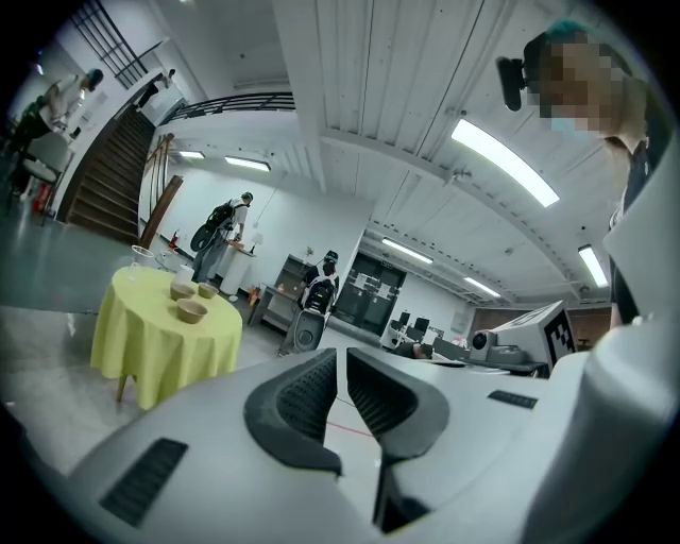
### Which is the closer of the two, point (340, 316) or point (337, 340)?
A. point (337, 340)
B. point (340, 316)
A.

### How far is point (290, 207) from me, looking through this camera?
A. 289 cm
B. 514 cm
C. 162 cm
A.

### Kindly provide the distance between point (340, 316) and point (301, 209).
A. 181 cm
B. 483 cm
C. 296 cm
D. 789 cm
C.

